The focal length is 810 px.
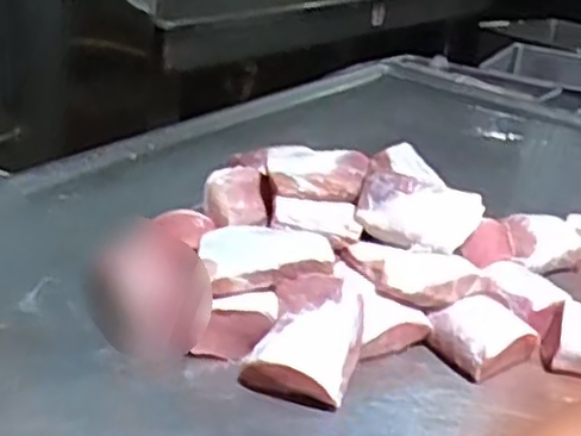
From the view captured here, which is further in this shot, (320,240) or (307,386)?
(320,240)

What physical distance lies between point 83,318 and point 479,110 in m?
1.503

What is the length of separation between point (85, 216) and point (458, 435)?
0.841 m

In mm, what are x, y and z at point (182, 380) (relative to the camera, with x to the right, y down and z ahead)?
(-130, 196, 977)

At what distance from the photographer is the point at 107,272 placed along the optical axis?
107.3cm

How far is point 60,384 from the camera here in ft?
3.155

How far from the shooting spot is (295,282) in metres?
1.037

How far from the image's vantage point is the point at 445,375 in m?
1.034

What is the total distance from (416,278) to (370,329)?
0.110 meters

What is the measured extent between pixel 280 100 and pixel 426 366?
54.33 inches

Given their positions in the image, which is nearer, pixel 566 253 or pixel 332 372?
pixel 332 372

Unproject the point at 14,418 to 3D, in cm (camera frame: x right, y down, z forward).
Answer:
(-31.0, 22.6, 91.7)

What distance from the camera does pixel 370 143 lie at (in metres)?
2.266

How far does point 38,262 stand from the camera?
148.9 centimetres

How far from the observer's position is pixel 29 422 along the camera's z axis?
912mm

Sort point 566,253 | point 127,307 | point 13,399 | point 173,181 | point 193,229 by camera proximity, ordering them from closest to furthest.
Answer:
point 13,399 < point 127,307 < point 193,229 < point 566,253 < point 173,181

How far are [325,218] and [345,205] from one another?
0.038 meters

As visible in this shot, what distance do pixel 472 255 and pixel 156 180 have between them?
2.469 ft

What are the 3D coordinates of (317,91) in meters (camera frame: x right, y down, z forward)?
(0.081, -0.384, 2.444)

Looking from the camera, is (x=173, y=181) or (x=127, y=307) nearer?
(x=127, y=307)

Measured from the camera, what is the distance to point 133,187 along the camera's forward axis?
1.613m

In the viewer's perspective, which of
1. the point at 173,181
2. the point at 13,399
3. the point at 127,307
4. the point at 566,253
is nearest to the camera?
the point at 13,399

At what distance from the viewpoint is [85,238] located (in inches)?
58.50
